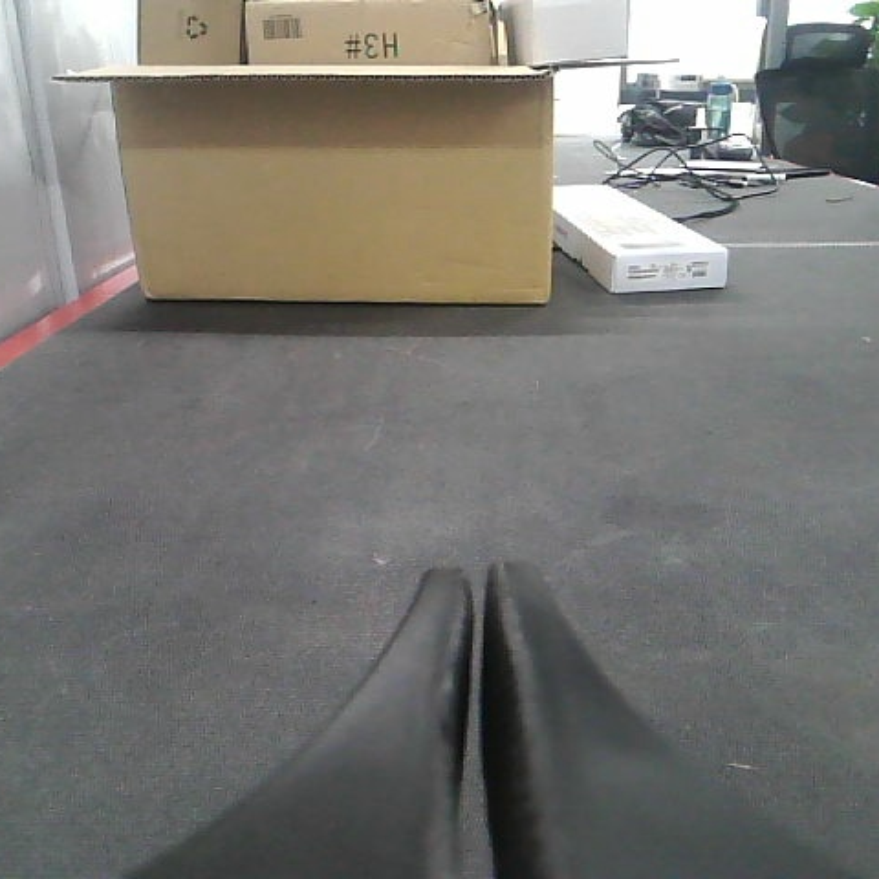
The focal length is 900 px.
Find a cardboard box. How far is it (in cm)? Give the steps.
Location: (323, 184)
Opposite edges: (125, 184), (550, 184)
Apparent size = 550 - 125 = 425 px
True size ≈ 43.5 cm
Depth = focal length · true size / apparent size = 900 · 43.5 / 425 = 92.1 cm
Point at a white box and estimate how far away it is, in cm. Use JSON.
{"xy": [550, 32], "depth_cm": 82.1}
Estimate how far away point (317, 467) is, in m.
0.591
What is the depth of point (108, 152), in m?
1.159
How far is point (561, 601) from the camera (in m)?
0.441
